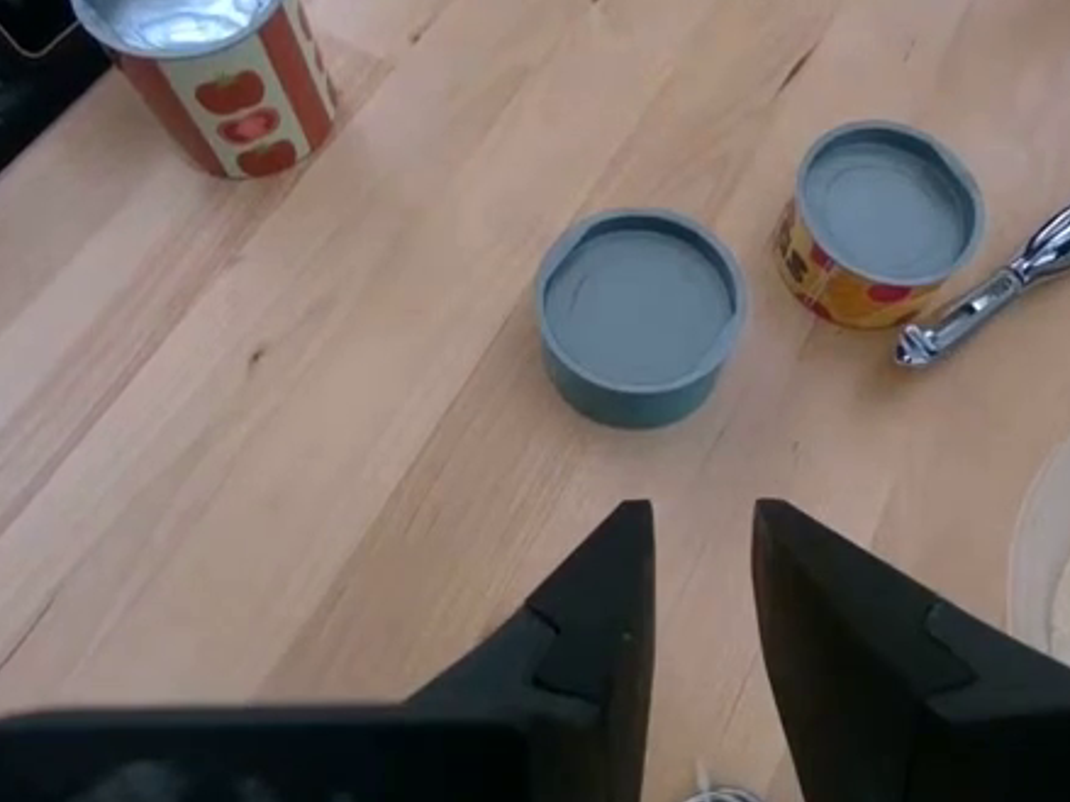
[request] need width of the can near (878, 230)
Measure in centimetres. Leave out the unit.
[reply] 5.8
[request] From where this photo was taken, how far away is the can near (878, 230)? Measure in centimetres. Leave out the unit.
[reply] 26.0
